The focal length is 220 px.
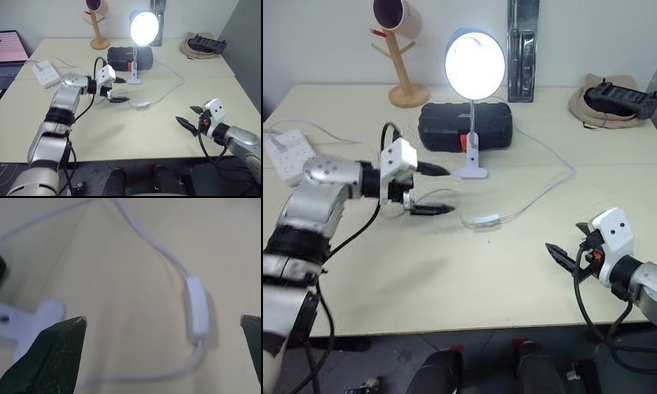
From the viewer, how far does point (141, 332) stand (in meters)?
0.216

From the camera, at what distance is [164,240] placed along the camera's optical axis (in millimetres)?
283

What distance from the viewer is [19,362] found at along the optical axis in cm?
6.7

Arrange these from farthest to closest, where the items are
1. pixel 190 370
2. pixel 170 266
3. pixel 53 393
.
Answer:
pixel 170 266
pixel 190 370
pixel 53 393

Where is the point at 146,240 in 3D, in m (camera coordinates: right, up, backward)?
(0.021, 0.072, -0.290)

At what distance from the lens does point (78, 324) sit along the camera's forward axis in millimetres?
93

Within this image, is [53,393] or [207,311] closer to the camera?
[53,393]

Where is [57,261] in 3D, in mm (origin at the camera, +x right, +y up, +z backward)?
(-97, 45, -302)

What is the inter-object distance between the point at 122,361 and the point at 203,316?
3.30 inches

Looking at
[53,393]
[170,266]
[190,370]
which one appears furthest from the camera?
[170,266]

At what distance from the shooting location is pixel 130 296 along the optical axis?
244 mm

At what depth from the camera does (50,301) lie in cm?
26.0

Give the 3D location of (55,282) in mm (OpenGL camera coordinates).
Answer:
(-92, 16, -281)

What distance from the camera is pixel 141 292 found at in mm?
244

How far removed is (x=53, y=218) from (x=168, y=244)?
7.81 inches

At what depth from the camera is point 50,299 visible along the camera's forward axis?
26.4 centimetres

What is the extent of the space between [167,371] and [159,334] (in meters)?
0.037

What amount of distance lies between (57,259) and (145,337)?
17.0 centimetres

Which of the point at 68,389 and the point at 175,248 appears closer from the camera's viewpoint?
the point at 68,389

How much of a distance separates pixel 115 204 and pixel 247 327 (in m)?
0.311

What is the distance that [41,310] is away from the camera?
9.55 inches

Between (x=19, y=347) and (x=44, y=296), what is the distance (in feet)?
0.233

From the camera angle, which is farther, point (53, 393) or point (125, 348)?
point (125, 348)
